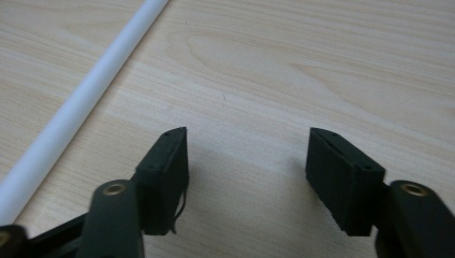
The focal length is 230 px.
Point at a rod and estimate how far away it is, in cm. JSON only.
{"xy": [81, 101], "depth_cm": 12.7}
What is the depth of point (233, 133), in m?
0.120
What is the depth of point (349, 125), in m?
0.122
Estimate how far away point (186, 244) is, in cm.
9.6
